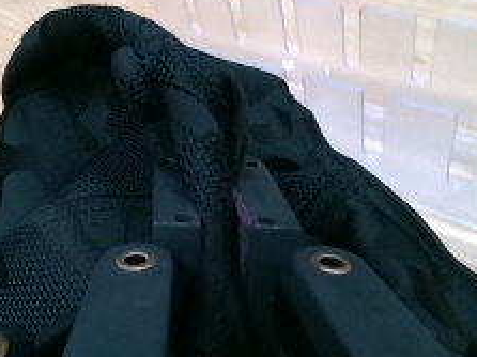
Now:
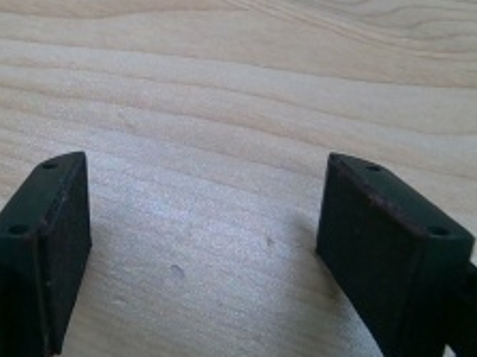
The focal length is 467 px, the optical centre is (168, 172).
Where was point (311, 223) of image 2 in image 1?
out of view
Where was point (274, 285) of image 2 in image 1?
out of view
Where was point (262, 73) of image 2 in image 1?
out of view
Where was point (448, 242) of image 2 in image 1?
on the gripper
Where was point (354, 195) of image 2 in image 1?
on the gripper
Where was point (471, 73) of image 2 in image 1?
out of view
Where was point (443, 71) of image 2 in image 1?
out of view
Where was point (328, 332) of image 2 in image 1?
out of view
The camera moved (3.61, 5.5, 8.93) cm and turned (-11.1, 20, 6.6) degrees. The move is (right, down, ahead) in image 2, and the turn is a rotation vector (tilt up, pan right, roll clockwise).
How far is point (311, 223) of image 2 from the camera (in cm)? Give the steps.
Match in image 1: out of view, so can't triangulate
Depth ≈ 11.0 cm
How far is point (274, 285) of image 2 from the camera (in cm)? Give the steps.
Match in image 1: out of view, so can't triangulate
Depth ≈ 10.3 cm
